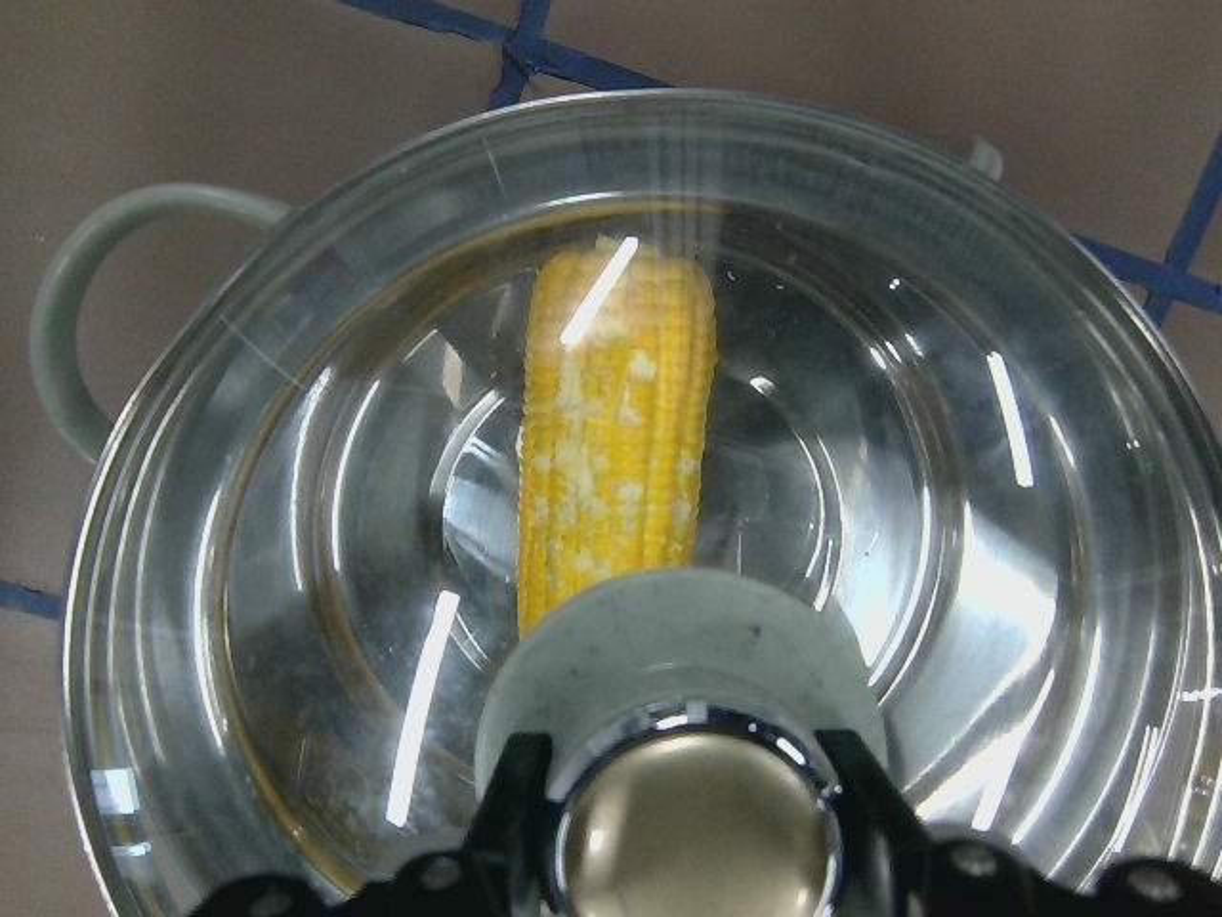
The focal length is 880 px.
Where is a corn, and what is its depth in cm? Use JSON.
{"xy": [615, 442], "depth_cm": 22.8}
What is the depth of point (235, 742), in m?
0.201
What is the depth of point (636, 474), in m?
0.230
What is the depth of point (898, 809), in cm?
12.5
